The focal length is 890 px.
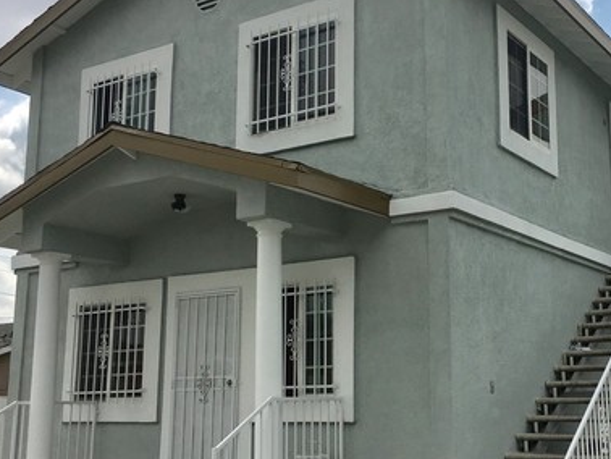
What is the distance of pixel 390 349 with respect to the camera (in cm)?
826

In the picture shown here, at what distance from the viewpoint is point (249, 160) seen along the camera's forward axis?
7770 mm

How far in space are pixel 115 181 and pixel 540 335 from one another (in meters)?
4.77

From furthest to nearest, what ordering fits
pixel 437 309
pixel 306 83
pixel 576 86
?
1. pixel 576 86
2. pixel 306 83
3. pixel 437 309

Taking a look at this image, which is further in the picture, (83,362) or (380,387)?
(83,362)

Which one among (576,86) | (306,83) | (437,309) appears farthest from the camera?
(576,86)

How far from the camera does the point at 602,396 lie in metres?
8.21

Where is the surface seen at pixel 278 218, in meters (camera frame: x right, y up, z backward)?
(-0.23, 0.09, -7.97)

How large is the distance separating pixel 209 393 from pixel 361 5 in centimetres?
439

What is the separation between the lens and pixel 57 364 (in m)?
11.0

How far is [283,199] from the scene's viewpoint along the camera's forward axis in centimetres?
801

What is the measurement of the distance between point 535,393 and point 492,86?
3.31 metres

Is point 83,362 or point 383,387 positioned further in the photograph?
point 83,362

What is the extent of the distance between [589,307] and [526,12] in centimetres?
370

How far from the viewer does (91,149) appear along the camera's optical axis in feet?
28.5

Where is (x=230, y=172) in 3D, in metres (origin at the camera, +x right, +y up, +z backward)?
(-0.65, 0.50, -7.92)

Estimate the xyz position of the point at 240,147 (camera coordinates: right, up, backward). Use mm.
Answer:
(-713, 898, -9947)

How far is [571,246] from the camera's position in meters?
10.5

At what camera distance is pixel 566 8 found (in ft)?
32.8

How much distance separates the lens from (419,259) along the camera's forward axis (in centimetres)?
823

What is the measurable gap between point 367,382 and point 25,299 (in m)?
5.43

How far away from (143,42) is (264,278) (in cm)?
456

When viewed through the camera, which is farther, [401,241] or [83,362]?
[83,362]
